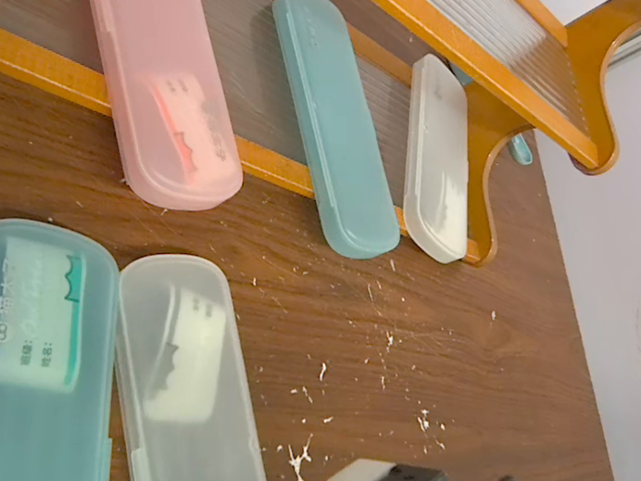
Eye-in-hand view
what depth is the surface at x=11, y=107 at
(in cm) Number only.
34.8
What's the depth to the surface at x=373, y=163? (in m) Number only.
0.509
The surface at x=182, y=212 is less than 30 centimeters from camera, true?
no
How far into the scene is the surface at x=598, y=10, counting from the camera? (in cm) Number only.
56.5
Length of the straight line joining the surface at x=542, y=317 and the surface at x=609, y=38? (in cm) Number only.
32.4
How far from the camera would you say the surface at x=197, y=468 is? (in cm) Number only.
34.0
